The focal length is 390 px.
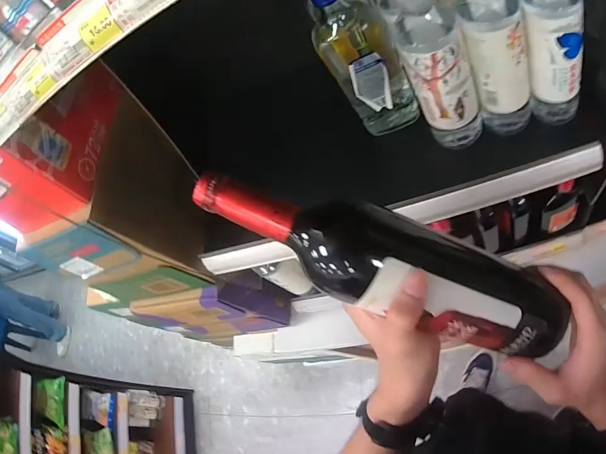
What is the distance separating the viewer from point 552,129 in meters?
0.411

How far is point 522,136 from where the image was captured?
422 mm

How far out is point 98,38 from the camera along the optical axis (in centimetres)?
19.7

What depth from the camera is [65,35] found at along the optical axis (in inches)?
7.73

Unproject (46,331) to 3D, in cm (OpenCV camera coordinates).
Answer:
(-218.2, 95.4, 275.4)

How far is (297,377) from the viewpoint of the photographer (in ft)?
5.532

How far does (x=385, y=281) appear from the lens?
0.241m

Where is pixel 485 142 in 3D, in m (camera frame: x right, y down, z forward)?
(0.228, -0.102, 0.443)

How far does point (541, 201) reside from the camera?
1.671 ft

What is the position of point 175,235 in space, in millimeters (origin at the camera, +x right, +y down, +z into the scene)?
(-188, 16, 559)

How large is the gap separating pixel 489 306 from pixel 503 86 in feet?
0.745

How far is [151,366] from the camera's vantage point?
2115 mm

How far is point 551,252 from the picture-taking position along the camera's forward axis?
0.615 metres

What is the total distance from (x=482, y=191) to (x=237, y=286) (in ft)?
1.440

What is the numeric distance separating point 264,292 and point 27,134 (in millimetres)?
499

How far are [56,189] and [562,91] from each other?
1.853 feet
